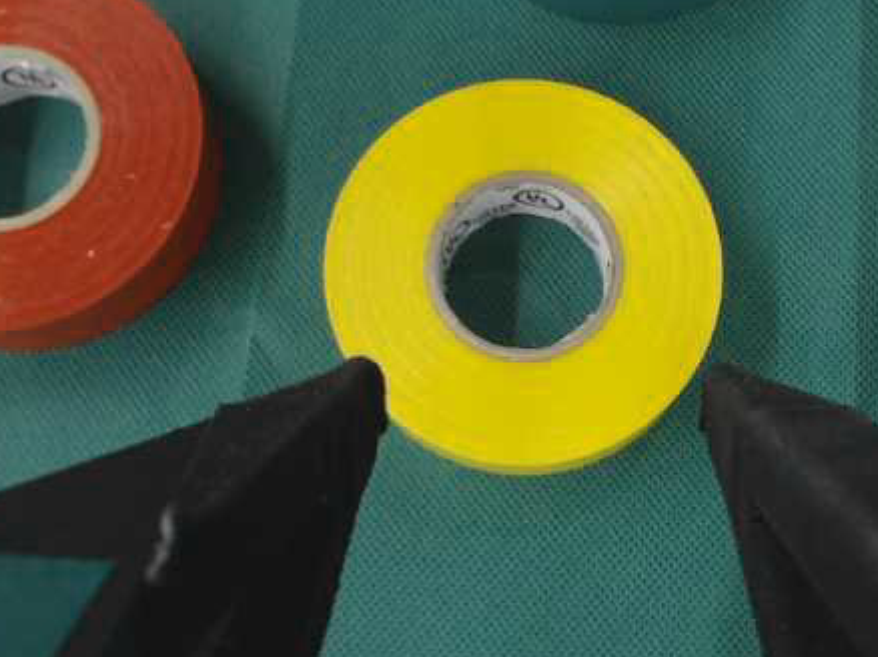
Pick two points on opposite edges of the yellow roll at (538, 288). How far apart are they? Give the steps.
Real span ≈ 7.4 cm
Endpoints: (409, 114), (643, 429)
Apparent span = √((643 - 409)² + (429 - 114)²) = 392 px
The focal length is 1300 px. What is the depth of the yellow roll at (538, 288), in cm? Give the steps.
Depth = focal length · real span / apparent span = 1300 · 7.4 / 392 = 24.5 cm
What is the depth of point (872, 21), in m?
0.274
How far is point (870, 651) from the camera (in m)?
0.102
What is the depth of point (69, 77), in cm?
24.4
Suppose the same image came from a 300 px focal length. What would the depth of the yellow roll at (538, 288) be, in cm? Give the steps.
Depth = focal length · real span / apparent span = 300 · 7.4 / 392 = 5.7 cm
